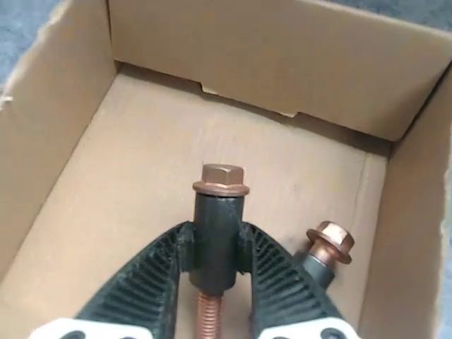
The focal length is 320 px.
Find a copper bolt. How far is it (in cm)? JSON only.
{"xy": [333, 241], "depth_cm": 12.5}
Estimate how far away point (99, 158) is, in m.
0.156
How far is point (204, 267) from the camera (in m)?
0.113
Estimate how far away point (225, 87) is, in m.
0.162
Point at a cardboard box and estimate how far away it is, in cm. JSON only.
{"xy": [107, 139], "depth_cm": 16.0}
